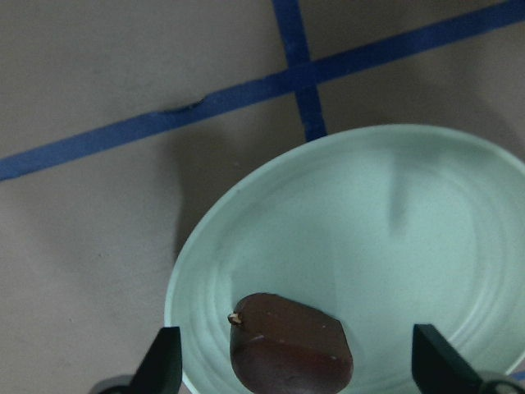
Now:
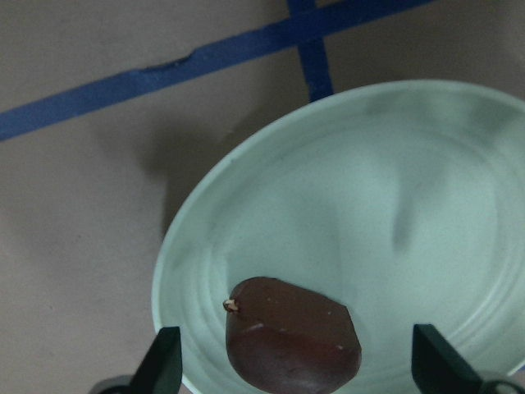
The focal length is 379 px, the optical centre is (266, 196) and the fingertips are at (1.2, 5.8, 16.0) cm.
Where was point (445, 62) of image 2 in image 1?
[424, 106]
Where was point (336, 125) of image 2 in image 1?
[329, 159]
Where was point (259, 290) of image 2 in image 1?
[260, 305]
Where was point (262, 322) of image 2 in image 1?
[262, 334]
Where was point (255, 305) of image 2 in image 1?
[256, 319]
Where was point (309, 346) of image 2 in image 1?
[305, 356]
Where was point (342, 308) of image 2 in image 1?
[336, 321]
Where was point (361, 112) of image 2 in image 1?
[350, 149]
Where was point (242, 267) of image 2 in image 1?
[245, 283]
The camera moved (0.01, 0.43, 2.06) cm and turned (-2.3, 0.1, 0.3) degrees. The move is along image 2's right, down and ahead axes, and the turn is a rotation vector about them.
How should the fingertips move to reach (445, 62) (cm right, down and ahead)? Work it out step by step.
Same point in image 1: (424, 106)
Lens distortion: small
Without the rotation = (424, 106) rotated by (2.3, -0.1, -0.3) degrees = (424, 89)
Parallax in y = 89 - 62 = 27 px
Pixels from centre = 89 - 196 = -107 px
Depth = (focal length * move down - pixels from centre * move ahead) / parallax = (379 * 0.43 - (-107) * 2.06) / 27 = (162.97 - (-220.42)) / 27 = 383.39 / 27 = 14.2 cm
Right of the camera = (x - centre x) * depth / focal length = (445 - 266) * 14.2 / 379 = 6.7 cm
Down from the camera = (y - centre y) * depth / focal length = (62 - 196) * 14.2 / 379 = -5.0 cm
Offset = (right, down, depth) - fingertips = (6.7, -5.0, 14.2) - (1.2, 5.8, 16.0) = (5.5, -10.8, -1.8) cm
If I closed now, would that point be between the fingertips? no
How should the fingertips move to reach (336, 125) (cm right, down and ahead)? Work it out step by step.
Same point in image 1: (329, 159)
Lens distortion: small
Without the rotation = (329, 159) rotated by (2.3, -0.1, -0.3) degrees = (328, 143)
Parallax in y = 143 - 125 = 18 px
Pixels from centre = 143 - 196 = -53 px
Depth = (focal length * move down - pixels from centre * move ahead) / parallax = (379 * 0.43 - (-53) * 2.06) / 18 = (162.97 - (-109.18)) / 18 = 272.15 / 18 = 15.1 cm
Right of the camera = (x - centre x) * depth / focal length = (336 - 266) * 15.1 / 379 = 2.8 cm
Down from the camera = (y - centre y) * depth / focal length = (125 - 196) * 15.1 / 379 = -2.8 cm
Offset = (right, down, depth) - fingertips = (2.8, -2.8, 15.1) - (1.2, 5.8, 16.0) = (1.6, -8.6, -0.9) cm
If I closed now, would that point be between the fingertips? no
